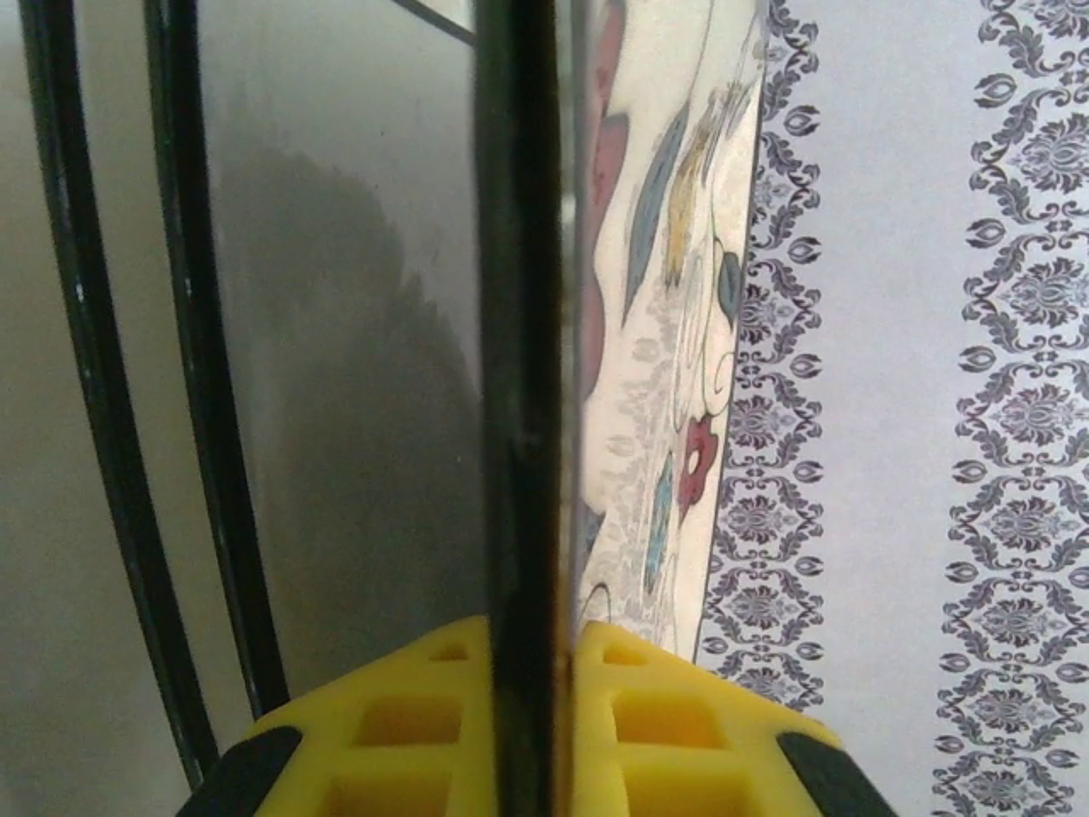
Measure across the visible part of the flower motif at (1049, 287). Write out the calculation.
True span ≈ 3.1 cm
Edge pixels: (1030, 268), (1078, 316)
Apparent span = √((1078 − 1030)² + (316 − 268)²) = 68 px
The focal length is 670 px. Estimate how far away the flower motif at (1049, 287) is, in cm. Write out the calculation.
Distance from the camera = focal length × true span / apparent span = 670 × 3.1 / 68 = 30.5 cm
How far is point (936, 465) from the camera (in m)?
0.342
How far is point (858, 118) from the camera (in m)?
0.301
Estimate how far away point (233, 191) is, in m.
0.113
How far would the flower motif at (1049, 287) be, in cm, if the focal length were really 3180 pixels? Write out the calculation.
Distance from the camera = focal length × true span / apparent span = 3180 × 3.1 / 68 = 145.0 cm
